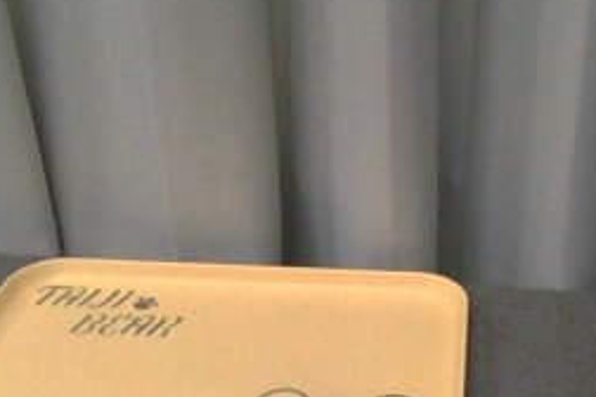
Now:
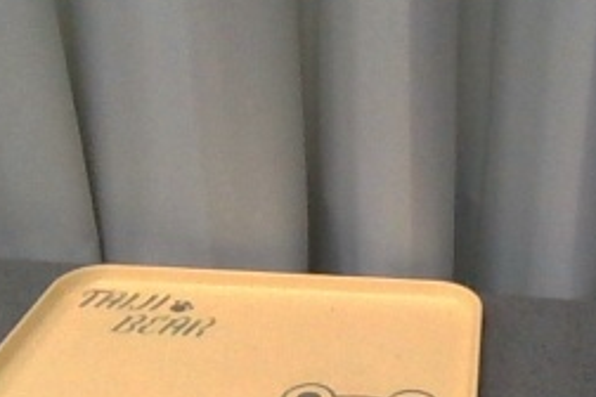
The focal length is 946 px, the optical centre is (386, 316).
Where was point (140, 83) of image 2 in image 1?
[96, 63]
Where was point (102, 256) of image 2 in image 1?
[61, 248]
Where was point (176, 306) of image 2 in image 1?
[139, 303]
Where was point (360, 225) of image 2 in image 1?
[337, 214]
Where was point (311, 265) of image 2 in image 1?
[284, 256]
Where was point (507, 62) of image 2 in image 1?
[493, 37]
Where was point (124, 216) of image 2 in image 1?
[84, 206]
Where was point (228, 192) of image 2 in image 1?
[193, 180]
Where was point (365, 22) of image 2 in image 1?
out of view
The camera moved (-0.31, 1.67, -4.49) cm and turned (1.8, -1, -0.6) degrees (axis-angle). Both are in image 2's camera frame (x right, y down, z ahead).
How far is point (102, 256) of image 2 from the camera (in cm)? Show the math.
In image 1: (61, 248)
Lens distortion: small
With the camera's turn undone = (61, 248) rotated by (-1.8, 1, 0.6) degrees = (80, 275)
Shift in x = 80 - 102 = -22 px
Pixels from centre = 80 - 386 = -306 px
Depth = (focal length × move right - pixels from centre × move ahead) / shift = (946 × (-0.31) - (-306) × (-4.49)) / (-22) = (-293.26 - 1373.94) / (-22) = -1667.2 / (-22) = 75.8 cm
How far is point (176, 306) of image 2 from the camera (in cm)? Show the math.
In image 1: (139, 303)
Lens distortion: small
With the camera's turn undone = (139, 303) rotated by (-1.8, 1, 0.6) degrees = (157, 330)
Shift in y = 330 - 306 = 24 px
Pixels from centre = 330 - 316 = 14 px
Depth = (focal length × move down - pixels from centre × move ahead) / shift = (946 × 1.67 - 14 × (-4.49)) / 24 = (1579.82 - (-62.86)) / 24 = 1642.68 / 24 = 68.4 cm
